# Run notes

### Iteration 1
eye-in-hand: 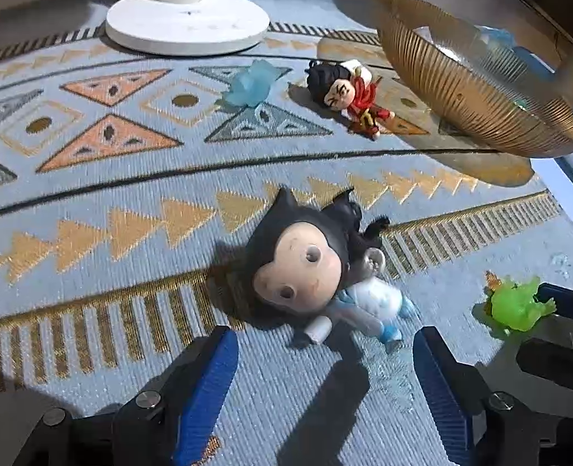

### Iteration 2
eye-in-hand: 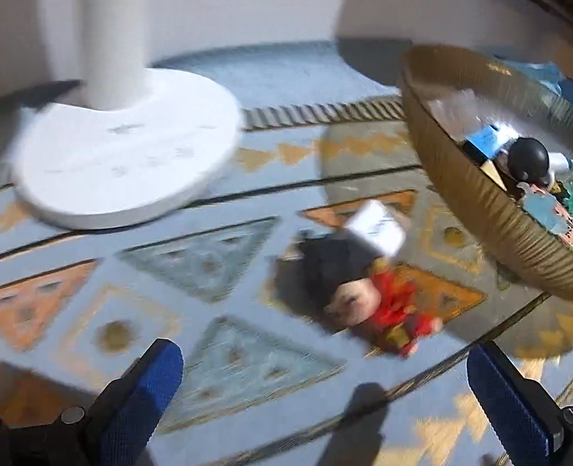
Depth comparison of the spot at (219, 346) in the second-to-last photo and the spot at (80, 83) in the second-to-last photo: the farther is the spot at (80, 83) in the second-to-last photo.
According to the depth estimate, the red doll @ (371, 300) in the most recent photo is 13.4 cm from the camera.
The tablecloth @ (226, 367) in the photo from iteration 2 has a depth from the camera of 13.3 cm.
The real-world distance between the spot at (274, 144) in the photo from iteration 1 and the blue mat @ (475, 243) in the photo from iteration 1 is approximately 14.3 cm.
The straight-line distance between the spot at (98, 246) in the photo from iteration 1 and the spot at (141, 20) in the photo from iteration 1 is 21.6 cm.
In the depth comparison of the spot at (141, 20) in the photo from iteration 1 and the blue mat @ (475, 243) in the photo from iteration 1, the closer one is the blue mat @ (475, 243) in the photo from iteration 1.
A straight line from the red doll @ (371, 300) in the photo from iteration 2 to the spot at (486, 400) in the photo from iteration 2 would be 6.3 cm long.
